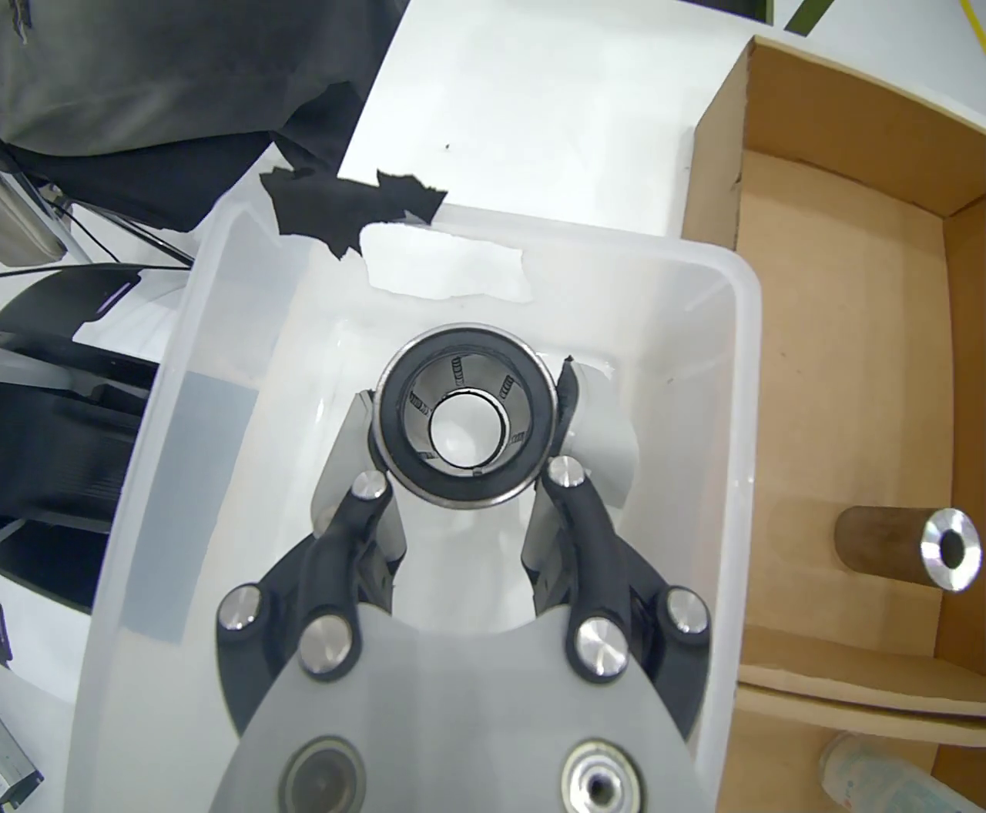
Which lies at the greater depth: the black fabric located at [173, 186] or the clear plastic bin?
the black fabric
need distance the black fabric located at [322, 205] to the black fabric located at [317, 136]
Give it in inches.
14.8 in
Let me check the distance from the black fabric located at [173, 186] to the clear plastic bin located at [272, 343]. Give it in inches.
13.6 in
